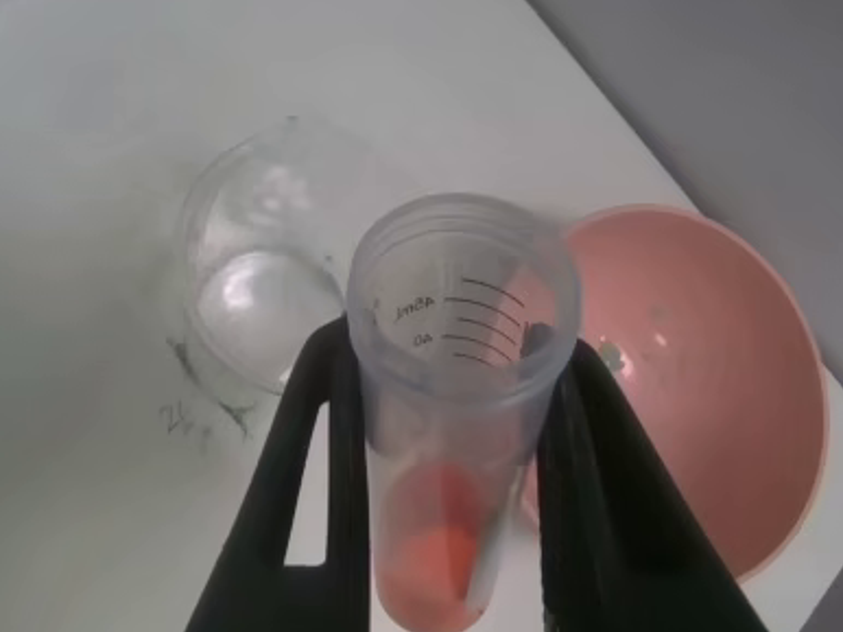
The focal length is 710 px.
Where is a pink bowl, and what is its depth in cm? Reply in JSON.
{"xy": [695, 329], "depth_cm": 32.3}
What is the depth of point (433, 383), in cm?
10.0
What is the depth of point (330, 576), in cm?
8.0
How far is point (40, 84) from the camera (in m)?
0.287
